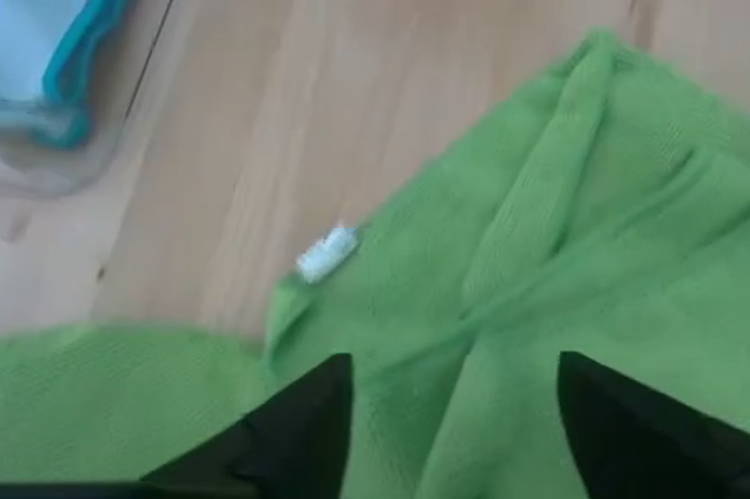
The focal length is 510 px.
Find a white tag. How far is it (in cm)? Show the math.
Position in the image: (332, 251)
Edge pixels: (302, 276), (353, 230)
Size in the image = √((353 - 302)² + (276 - 230)²) = 69 px
Physical size ≈ 2.5 cm
Depth = focal length × physical size / size in the image = 510 × 2.5 / 69 = 18.5 cm
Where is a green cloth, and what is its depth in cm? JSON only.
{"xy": [623, 230], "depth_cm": 15.9}
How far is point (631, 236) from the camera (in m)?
0.16
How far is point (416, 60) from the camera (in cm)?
20.6
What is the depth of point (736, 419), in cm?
13.5
